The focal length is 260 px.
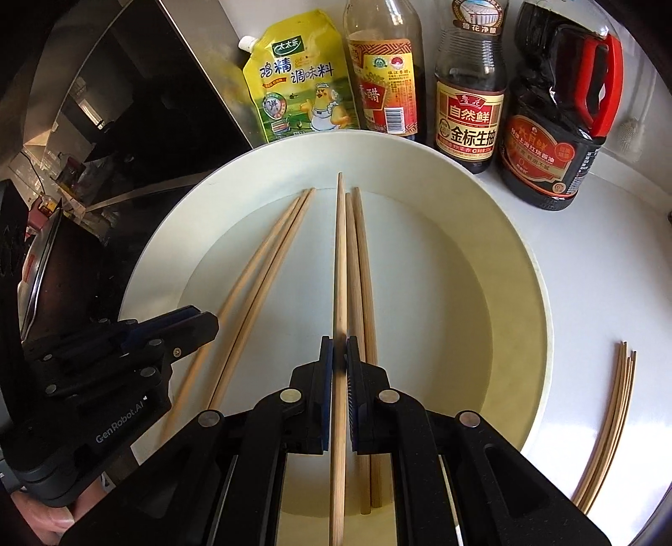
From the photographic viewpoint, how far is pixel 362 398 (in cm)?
7.8

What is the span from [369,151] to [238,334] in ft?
0.544

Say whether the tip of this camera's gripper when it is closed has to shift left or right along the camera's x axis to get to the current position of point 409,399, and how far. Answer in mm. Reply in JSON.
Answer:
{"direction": "right", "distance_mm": 21}

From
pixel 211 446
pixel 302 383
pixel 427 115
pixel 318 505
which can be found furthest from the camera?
pixel 427 115

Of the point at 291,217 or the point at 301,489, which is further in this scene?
the point at 291,217

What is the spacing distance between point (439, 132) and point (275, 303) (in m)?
0.214

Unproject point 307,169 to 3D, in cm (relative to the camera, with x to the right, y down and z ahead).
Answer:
(-2.5, -9.8, 20.0)

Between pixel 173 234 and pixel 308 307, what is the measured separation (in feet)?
0.455

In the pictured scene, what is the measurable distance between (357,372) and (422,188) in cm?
13.7

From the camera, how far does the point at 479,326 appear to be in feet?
0.485

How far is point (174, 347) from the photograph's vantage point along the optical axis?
0.110m

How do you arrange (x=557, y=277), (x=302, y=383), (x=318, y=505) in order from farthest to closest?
(x=557, y=277), (x=318, y=505), (x=302, y=383)

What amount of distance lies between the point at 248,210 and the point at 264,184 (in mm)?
32

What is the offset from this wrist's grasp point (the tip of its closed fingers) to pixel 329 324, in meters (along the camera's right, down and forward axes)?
(-0.006, -0.011, 0.043)

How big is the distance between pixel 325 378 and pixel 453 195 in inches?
5.20

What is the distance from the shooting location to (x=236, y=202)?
21.5 cm

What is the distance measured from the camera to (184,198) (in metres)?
0.184

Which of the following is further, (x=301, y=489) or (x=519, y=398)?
(x=301, y=489)

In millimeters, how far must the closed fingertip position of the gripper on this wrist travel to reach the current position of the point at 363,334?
35

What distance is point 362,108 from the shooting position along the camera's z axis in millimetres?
213

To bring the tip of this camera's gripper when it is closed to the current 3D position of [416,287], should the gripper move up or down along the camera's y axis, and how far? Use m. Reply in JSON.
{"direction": "up", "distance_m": 0.036}

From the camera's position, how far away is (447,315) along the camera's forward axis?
156mm

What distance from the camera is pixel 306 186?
0.217m

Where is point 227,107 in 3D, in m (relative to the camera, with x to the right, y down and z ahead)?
(-0.120, -0.194, 0.212)

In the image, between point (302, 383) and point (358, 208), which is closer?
point (302, 383)

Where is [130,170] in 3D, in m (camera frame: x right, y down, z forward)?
(-0.390, -0.218, 0.332)

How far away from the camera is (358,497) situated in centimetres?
12.1
